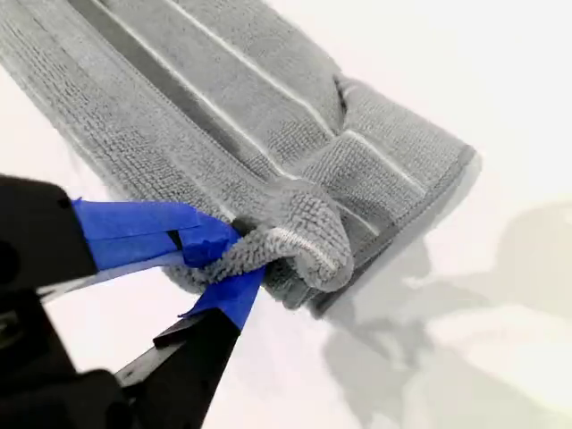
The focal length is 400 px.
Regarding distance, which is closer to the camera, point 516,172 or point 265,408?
point 516,172

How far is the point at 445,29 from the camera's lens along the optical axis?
16.5 centimetres

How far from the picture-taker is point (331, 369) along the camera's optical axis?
220 mm

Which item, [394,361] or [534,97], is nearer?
[534,97]

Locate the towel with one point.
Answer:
[224, 99]

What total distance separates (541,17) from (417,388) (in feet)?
0.553

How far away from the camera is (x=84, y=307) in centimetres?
29.2

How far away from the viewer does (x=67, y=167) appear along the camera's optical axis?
11.82 inches

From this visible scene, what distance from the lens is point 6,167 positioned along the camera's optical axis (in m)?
0.341

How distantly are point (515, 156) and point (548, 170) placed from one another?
1.3 cm

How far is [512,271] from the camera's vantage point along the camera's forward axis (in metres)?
0.179

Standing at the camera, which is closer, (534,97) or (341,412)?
(534,97)

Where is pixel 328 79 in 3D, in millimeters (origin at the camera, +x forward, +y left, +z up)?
(189, -18, 63)

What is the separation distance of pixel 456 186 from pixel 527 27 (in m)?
0.066

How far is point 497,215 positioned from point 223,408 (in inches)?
7.70

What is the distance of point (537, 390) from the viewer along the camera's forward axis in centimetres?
17.2

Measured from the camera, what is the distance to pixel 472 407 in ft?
0.608

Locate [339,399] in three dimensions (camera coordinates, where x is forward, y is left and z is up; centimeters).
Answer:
(21.8, -2.7, -9.9)
